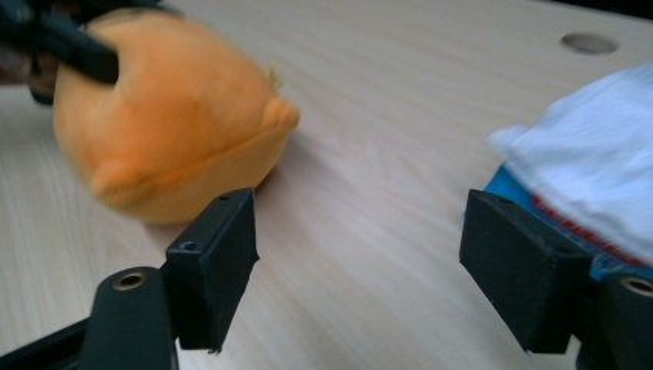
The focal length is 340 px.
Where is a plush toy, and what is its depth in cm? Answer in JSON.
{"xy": [173, 134], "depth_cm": 16.5}
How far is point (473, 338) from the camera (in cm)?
15.5
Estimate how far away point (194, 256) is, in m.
0.064
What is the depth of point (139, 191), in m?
0.163
